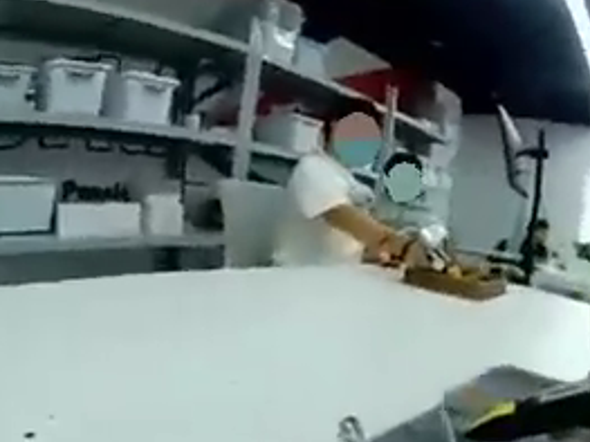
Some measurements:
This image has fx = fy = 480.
Which one's nearer, the spot at pixel column 474, row 5 or the spot at pixel column 339, row 279? The spot at pixel column 339, row 279 is closer to the camera.
please estimate depth for the spot at pixel column 492, row 34
Measure in feet. It's about 13.4 feet away.
closest to cam between the spot at pixel column 391, row 162 and the spot at pixel column 37, row 279? The spot at pixel column 37, row 279 is nearer.
Please report the distance between the lens and the spot at pixel column 526, row 45. Measure in feet. 13.5 feet, roughly.
Checking: how far is the spot at pixel column 115, row 218 from my camera right now, in feet? Roughly 7.9 feet.
Let me check the distance from the spot at pixel column 391, row 162 to the spot at pixel column 37, row 279. Measure in feet. roughly 7.1 feet
If I drew a straight line from the spot at pixel column 492, row 34 to the spot at pixel column 526, row 45, how long would it be, in feet? Roughly 1.3 feet.
How much distance lies between the spot at pixel column 474, row 5 and the spot at pixel column 115, row 218, point to point, in feet? Looks like 10.9 feet.
